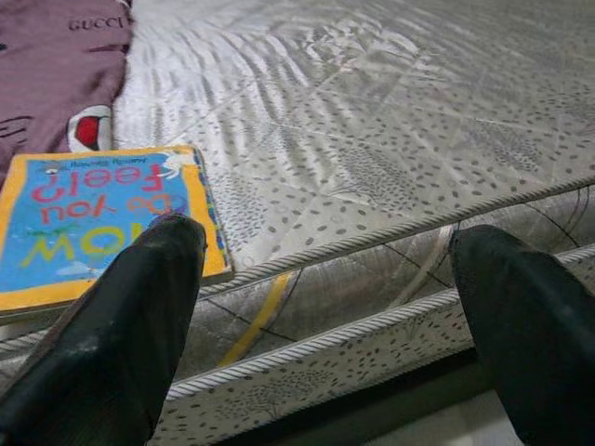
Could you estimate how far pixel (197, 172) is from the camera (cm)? About 37.1 cm from the camera.
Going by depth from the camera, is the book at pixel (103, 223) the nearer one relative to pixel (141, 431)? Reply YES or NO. NO
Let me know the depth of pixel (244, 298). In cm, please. 28.0 cm or so.
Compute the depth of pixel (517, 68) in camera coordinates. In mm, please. That's 553 mm.
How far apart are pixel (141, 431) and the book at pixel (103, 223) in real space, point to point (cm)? About 26.9 cm.
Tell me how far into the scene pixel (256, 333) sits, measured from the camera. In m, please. Pixel (256, 333) sits about 0.288 m away.
